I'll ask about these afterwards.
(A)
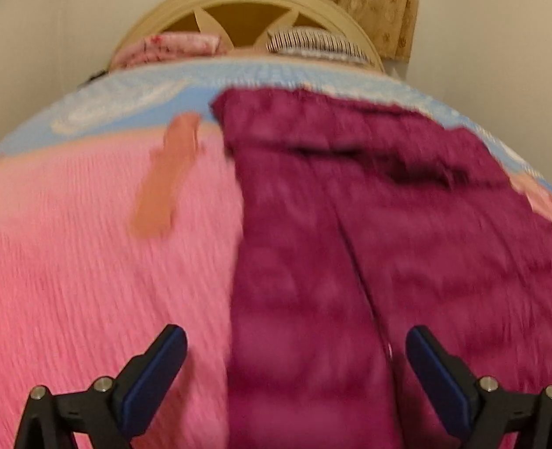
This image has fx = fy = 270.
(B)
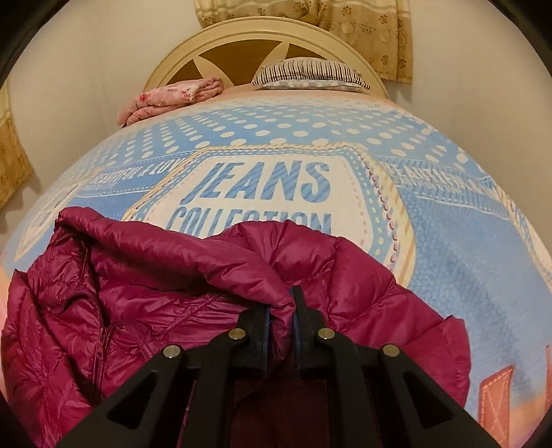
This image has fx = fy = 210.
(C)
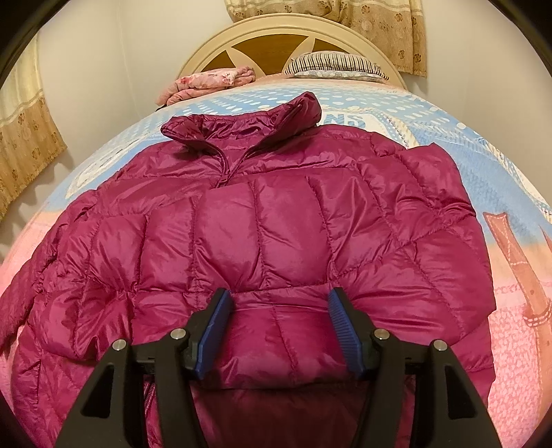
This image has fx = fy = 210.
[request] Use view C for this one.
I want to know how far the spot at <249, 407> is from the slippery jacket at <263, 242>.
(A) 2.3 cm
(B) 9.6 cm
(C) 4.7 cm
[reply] B
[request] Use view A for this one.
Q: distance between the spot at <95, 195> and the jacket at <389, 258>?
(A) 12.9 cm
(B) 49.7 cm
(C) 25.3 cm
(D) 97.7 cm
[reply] C
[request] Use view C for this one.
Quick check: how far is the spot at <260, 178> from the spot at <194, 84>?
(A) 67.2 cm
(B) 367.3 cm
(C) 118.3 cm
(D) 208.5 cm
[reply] C
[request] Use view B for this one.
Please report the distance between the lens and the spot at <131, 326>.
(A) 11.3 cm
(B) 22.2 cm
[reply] A
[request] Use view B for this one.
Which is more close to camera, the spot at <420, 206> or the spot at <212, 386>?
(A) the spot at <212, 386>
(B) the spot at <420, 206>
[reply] A
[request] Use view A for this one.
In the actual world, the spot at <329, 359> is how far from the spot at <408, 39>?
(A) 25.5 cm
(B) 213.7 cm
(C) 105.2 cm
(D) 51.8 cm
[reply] B
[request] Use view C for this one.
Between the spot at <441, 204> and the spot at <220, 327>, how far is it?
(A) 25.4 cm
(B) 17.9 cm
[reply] B
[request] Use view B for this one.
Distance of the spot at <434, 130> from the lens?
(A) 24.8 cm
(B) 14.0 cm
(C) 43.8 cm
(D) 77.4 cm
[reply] C
